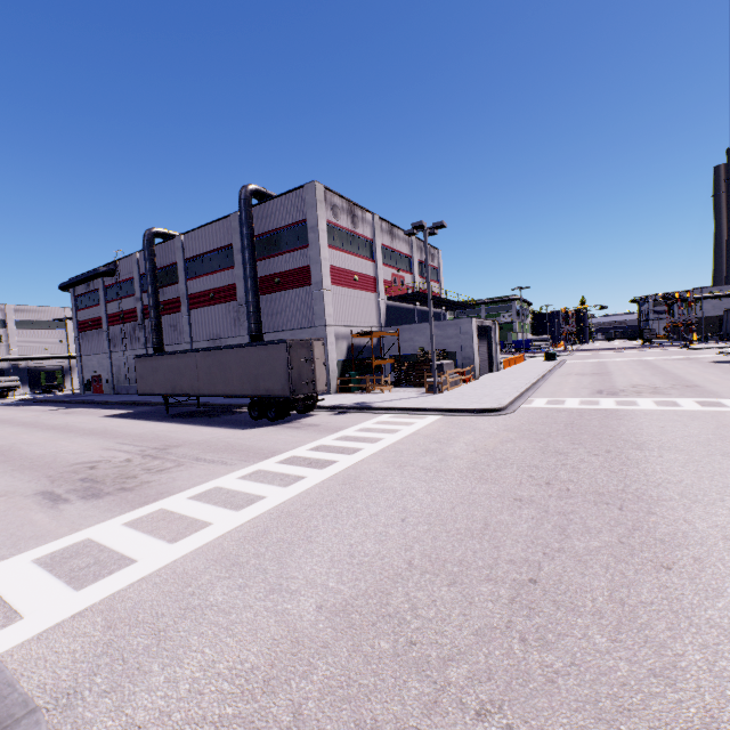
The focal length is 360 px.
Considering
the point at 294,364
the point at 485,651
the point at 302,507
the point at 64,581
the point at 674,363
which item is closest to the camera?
the point at 485,651

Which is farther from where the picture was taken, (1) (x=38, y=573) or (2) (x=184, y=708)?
(1) (x=38, y=573)

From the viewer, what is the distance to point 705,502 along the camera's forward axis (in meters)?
6.55

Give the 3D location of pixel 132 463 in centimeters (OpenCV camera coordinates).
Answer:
(-768, 326, 1207)

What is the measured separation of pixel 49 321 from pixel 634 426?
84.9 metres

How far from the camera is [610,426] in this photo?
12.5 metres

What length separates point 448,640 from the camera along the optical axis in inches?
154

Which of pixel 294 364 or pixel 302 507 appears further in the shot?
pixel 294 364

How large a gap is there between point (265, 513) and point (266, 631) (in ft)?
10.9

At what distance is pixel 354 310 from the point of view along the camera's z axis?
29.2m

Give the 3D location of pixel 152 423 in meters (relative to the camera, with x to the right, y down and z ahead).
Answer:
(-11.79, 3.26, 20.23)

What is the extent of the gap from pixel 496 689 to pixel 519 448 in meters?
8.00

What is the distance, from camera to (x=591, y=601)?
432 cm

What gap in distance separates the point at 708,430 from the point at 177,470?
52.7ft

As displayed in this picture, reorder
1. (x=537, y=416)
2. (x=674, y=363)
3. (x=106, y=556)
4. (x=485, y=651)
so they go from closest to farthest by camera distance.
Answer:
(x=485, y=651) → (x=106, y=556) → (x=537, y=416) → (x=674, y=363)

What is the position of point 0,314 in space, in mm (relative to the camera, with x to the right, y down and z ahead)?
(-59781, -8326, 59875)

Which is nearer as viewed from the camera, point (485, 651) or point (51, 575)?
point (485, 651)

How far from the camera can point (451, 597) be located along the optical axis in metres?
4.57

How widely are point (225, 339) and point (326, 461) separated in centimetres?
2435

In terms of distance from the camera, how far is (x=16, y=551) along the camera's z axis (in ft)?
21.6

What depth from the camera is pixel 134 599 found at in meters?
4.98

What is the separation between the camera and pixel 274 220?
91.2 feet

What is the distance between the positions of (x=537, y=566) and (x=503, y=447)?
6.02m
